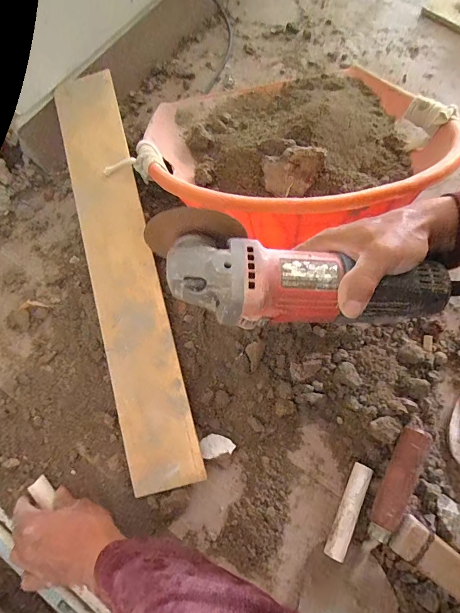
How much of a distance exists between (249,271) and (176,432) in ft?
0.816

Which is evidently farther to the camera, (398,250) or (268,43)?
(268,43)

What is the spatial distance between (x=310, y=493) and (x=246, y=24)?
2.645 ft

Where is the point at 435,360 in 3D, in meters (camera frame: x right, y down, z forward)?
(0.274, 0.072, 0.468)

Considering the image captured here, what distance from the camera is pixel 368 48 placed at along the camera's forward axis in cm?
67.2

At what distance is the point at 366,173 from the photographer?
507mm

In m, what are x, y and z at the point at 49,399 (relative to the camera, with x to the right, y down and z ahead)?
(-0.241, 0.124, 0.470)

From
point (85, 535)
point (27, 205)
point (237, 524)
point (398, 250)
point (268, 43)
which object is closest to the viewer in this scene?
point (398, 250)

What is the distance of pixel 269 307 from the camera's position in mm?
289

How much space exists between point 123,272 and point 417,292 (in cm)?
34.0

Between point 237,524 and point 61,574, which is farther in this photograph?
point 237,524

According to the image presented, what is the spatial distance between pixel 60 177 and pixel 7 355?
298 mm

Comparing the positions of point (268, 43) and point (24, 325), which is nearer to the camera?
point (24, 325)

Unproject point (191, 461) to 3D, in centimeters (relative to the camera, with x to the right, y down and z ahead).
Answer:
(-4.6, 18.7, 42.2)

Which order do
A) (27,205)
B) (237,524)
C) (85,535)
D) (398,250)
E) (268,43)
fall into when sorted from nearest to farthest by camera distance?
(398,250), (85,535), (237,524), (27,205), (268,43)

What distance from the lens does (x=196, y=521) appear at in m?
0.421

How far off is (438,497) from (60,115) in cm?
70.9

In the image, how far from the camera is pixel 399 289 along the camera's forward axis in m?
0.298

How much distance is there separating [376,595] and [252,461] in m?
0.186

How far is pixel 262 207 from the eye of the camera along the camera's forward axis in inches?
14.74

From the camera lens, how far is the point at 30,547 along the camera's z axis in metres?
0.360

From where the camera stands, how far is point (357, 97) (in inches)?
22.83

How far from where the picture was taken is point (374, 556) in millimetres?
401
